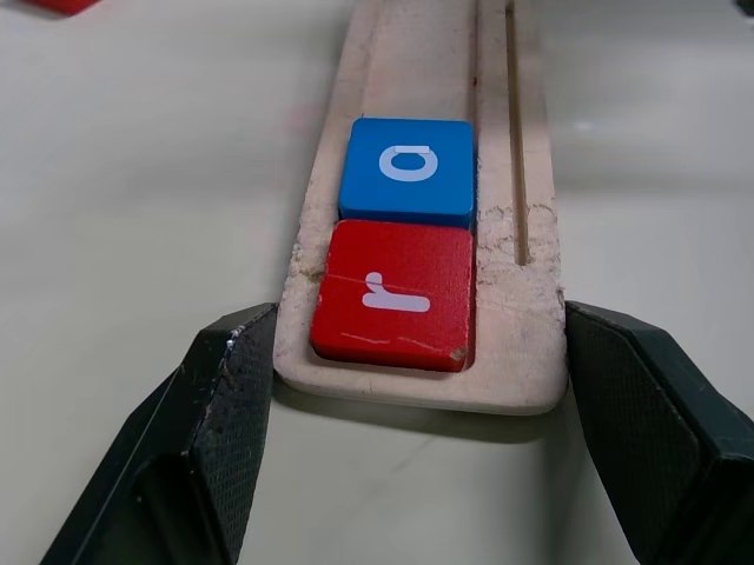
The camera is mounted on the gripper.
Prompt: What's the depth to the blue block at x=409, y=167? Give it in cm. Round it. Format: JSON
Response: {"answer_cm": 11}

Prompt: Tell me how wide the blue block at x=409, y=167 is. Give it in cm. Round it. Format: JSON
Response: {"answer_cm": 3}

